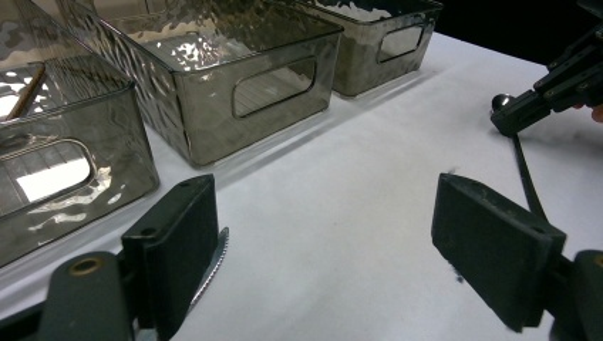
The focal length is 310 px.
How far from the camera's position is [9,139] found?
0.13 meters

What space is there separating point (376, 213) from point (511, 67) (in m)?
0.37

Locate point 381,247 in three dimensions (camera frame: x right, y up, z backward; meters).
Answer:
(0.049, -0.047, -0.190)

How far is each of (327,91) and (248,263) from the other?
178 mm

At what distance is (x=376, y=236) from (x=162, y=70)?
0.549 ft

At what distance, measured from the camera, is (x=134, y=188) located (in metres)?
0.19

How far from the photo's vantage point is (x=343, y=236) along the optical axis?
19.4 centimetres

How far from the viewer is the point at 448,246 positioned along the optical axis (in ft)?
0.29

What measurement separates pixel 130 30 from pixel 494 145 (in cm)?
42.3

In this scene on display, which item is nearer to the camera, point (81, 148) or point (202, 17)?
point (81, 148)

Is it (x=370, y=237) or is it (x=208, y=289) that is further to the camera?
(x=370, y=237)

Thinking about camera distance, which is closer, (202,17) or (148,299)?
(148,299)

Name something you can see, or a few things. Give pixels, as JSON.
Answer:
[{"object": "serrated knife", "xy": [214, 263]}]

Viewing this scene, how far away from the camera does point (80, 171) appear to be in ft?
0.56

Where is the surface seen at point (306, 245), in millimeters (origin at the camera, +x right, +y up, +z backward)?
(3, -45, -187)

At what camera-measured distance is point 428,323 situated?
15.8 centimetres

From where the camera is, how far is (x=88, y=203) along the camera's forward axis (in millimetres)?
175

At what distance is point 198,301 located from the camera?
15.7 centimetres
